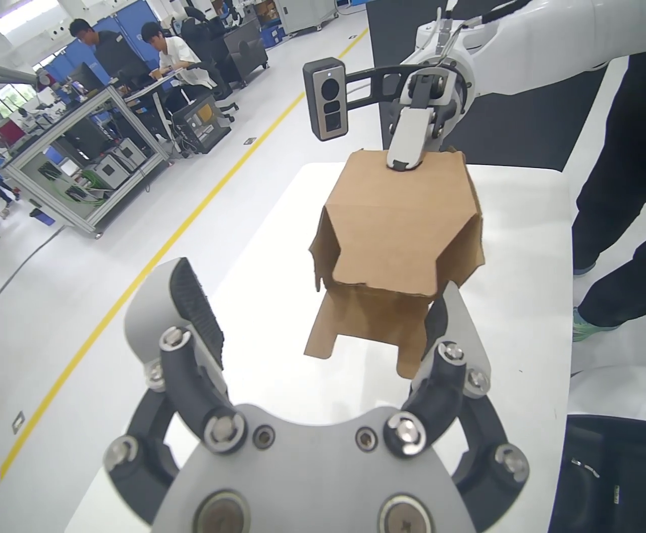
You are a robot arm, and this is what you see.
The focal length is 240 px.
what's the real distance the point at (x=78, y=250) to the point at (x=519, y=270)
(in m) 3.37
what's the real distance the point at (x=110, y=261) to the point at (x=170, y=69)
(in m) 2.09
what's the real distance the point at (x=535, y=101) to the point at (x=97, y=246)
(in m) 3.23
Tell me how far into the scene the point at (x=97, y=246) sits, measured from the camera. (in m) 2.22
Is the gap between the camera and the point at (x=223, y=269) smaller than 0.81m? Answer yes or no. no
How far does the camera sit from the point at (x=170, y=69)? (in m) 2.39
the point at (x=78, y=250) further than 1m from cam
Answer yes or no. yes
